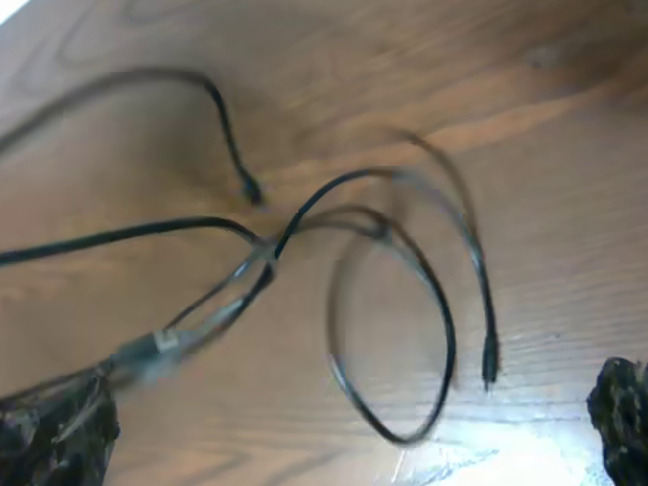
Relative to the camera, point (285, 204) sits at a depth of 0.370 metres.
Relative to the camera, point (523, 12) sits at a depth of 0.286 metres.
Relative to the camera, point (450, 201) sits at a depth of 0.303 metres.
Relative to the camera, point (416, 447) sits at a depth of 0.307 metres.
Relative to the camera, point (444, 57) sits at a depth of 0.310 metres.
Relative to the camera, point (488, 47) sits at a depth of 0.296 metres.
